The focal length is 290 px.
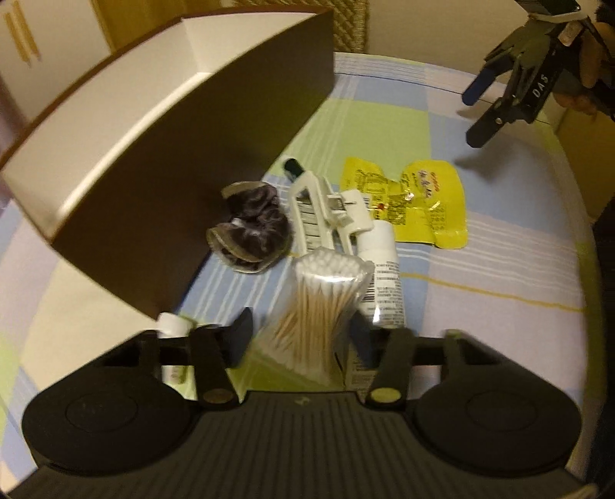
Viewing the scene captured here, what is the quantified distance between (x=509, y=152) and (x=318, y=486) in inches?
13.69

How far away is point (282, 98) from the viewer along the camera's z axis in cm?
23.3

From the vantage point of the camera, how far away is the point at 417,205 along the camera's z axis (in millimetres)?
208

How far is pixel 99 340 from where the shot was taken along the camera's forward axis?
18.7 centimetres

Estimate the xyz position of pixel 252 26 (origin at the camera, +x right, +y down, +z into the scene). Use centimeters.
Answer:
(-6.5, -28.5, 29.1)

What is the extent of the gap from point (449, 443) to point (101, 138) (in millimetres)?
422

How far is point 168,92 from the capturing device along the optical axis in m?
0.360

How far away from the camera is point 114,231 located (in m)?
0.128

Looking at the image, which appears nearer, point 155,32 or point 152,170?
point 152,170

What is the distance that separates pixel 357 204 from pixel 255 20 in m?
0.292

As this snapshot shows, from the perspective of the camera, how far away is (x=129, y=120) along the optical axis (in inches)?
12.54

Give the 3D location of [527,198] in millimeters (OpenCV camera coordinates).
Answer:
(224, -45, 217)

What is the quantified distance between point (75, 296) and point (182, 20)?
401 millimetres

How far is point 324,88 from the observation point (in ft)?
1.002

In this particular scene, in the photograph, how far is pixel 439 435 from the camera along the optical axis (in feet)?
0.141

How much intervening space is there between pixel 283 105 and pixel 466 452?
0.267 metres

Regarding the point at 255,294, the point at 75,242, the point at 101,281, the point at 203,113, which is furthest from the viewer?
the point at 255,294

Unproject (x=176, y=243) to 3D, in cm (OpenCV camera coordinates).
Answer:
(-8.4, 0.0, 17.9)

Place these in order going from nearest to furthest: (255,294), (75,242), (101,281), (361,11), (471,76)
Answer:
(75,242) → (101,281) → (255,294) → (471,76) → (361,11)

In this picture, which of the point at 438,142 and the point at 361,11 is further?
the point at 361,11

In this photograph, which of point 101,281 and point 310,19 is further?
point 310,19

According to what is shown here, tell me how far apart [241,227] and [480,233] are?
0.624 feet

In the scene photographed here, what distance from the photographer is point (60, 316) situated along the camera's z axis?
0.199m
